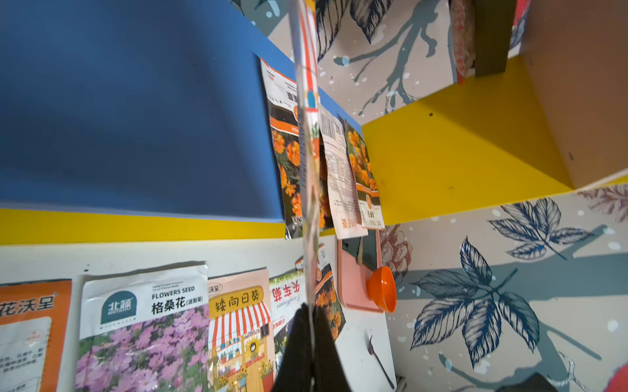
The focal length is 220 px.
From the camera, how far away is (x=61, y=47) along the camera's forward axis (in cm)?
10.6

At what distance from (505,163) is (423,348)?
63.1 centimetres

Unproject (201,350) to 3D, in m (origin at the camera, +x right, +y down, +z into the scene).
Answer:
(-0.123, 0.168, 0.248)

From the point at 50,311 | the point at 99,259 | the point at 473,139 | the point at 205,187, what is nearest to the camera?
the point at 205,187

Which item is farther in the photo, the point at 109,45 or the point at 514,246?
the point at 514,246

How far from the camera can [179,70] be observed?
15.5cm

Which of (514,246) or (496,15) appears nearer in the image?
(496,15)

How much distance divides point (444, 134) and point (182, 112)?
1.271 ft

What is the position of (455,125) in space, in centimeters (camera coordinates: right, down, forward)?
(24.1, -10.3, 36.5)

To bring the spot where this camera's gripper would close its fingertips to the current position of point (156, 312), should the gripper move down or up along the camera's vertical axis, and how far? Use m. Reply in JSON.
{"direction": "down", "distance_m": 0.064}

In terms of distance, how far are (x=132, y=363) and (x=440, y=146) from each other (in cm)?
47.5

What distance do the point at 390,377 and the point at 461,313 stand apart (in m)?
0.273

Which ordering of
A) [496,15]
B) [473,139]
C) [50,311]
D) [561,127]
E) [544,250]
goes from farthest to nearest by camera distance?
[544,250]
[473,139]
[561,127]
[496,15]
[50,311]

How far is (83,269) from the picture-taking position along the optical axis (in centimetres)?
19.3

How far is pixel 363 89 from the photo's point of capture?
2.003 ft

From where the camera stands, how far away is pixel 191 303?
0.250 m

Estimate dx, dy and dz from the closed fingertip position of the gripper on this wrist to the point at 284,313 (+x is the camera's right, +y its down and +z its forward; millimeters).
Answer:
(-43, 136, 265)

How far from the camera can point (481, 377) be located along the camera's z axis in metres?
0.603

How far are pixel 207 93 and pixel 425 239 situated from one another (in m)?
0.766

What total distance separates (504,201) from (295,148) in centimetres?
30.9

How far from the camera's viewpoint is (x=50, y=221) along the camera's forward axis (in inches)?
7.05

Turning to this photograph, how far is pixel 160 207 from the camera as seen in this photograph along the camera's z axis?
0.414 ft

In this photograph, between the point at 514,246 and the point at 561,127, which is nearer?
the point at 561,127

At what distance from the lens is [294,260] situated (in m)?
0.417

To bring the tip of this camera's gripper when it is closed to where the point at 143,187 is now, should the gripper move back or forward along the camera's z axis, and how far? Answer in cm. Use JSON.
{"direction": "forward", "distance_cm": 2.6}

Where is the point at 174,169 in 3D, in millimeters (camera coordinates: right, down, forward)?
(-84, -13, 136)

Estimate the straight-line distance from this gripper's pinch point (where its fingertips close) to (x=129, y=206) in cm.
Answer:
10.5
